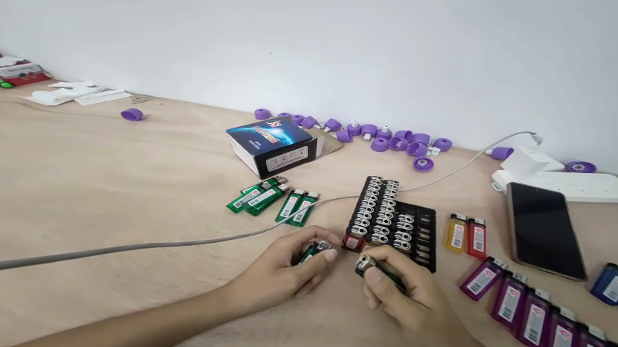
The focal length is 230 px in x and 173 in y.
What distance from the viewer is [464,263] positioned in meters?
0.312

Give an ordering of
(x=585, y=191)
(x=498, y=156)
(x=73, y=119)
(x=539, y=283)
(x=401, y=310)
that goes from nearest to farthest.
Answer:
(x=401, y=310)
(x=539, y=283)
(x=585, y=191)
(x=498, y=156)
(x=73, y=119)

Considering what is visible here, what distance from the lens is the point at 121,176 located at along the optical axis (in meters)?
0.457

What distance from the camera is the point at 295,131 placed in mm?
418

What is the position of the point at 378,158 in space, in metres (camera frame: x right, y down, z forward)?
(0.154, -0.046, 0.482)

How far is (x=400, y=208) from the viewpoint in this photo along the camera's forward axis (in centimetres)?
36.9

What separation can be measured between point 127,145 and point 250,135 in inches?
12.14

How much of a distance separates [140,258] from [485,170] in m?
0.607

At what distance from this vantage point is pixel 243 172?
0.451 m

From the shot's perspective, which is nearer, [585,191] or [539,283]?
[539,283]

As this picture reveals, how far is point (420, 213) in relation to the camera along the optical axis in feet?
1.200

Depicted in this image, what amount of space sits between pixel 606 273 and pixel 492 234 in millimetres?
137

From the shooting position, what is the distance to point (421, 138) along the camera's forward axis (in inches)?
19.47

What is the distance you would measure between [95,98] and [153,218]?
640mm

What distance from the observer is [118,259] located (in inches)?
13.25

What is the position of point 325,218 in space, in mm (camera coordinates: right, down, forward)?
(27, 90, 368)

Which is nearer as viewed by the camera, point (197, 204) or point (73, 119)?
point (197, 204)

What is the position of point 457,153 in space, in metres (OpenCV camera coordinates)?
(0.348, -0.063, 0.501)

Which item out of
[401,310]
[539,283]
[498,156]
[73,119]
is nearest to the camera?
[401,310]

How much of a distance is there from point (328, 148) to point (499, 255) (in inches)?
14.12

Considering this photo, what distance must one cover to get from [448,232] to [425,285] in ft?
0.500

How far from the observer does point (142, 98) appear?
0.712 m

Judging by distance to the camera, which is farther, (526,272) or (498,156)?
(498,156)
